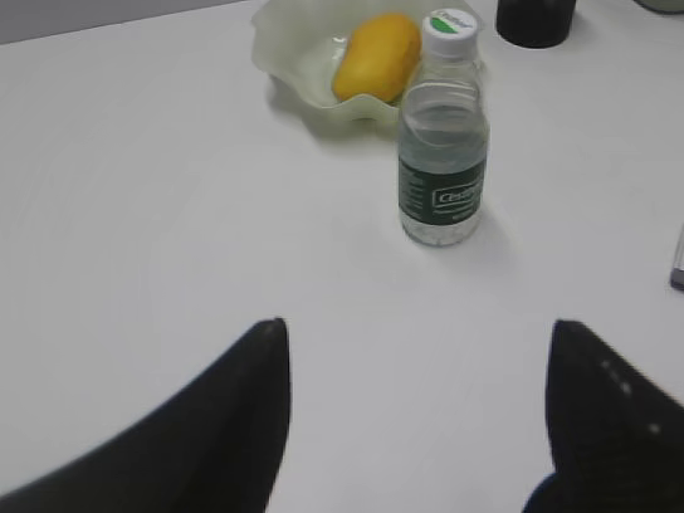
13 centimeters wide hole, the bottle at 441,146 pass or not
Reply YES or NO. YES
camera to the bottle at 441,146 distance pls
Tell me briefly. 37.7 centimeters.
